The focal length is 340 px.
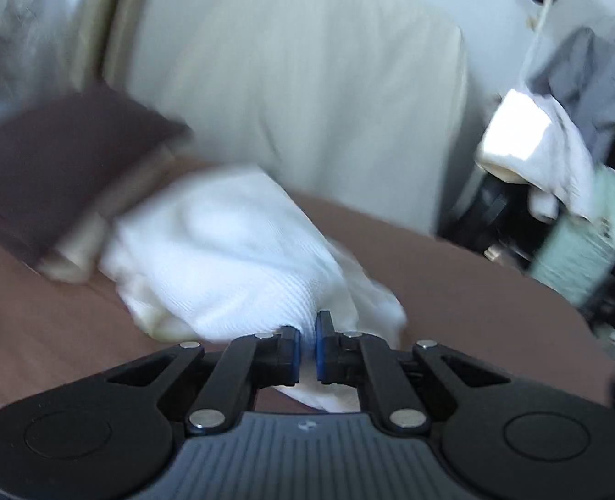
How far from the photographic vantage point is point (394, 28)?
764mm

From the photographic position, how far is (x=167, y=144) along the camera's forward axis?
0.472 metres

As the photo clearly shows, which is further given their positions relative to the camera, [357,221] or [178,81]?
[178,81]

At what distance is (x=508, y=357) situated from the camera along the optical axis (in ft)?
1.462

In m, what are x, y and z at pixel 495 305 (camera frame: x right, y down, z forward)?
(0.352, 0.106, 0.567)

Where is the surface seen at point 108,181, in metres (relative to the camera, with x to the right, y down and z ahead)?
(-0.229, -0.078, 0.339)

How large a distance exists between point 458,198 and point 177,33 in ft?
3.943

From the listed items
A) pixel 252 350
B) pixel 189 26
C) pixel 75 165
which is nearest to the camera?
pixel 252 350

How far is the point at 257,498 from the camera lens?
0.042 m

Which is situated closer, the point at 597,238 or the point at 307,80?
the point at 307,80

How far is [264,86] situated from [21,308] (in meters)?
0.745

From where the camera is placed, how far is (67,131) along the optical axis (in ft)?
1.016

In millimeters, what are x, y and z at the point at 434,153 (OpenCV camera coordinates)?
(357, -270, 891)

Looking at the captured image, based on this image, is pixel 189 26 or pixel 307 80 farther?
pixel 189 26

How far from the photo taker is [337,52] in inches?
29.79

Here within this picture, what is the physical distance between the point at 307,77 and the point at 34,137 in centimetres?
64.4

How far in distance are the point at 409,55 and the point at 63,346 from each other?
966 mm

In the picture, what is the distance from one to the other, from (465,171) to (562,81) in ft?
1.917

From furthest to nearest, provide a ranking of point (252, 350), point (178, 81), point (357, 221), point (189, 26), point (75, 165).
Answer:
1. point (189, 26)
2. point (178, 81)
3. point (357, 221)
4. point (75, 165)
5. point (252, 350)

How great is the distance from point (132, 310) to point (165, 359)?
244 millimetres

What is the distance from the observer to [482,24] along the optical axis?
3.194ft

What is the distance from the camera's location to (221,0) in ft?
2.398

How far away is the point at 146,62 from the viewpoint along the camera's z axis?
1.047 meters
